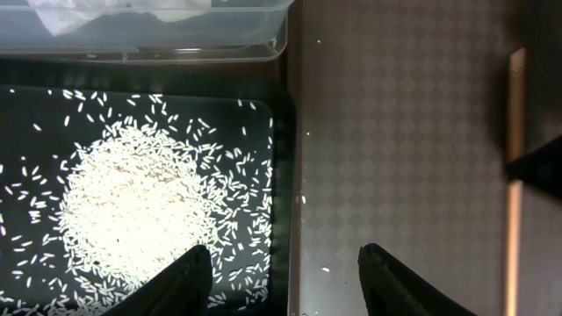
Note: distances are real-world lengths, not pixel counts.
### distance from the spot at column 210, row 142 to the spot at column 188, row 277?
They're about 15 centimeters apart.

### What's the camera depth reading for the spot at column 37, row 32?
Depth: 18 centimeters.

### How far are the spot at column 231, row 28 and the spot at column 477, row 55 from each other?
Around 21 centimeters.

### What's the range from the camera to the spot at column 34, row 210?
Its depth is about 20 centimeters.

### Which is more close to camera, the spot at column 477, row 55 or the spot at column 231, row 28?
The spot at column 231, row 28, I think.

